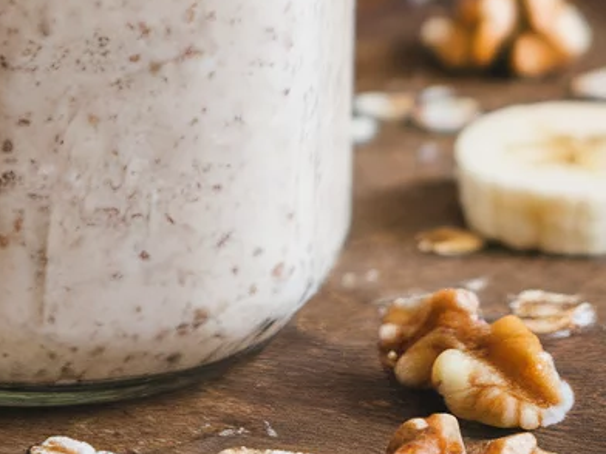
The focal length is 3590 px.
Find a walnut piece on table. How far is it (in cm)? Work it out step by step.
Position in the image: (473, 360)
Opposite edges: (385, 314), (566, 409)
Apparent size = sqrt((566 - 385)**2 + (409 - 314)**2) = 204 px
Actual size ~ 2.5 cm
Depth = focal length * actual size / apparent size = 3590 * 2.5 / 204 = 44.0 cm
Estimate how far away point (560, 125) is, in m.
0.495
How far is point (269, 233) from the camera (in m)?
0.439
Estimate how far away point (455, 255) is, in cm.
47.7
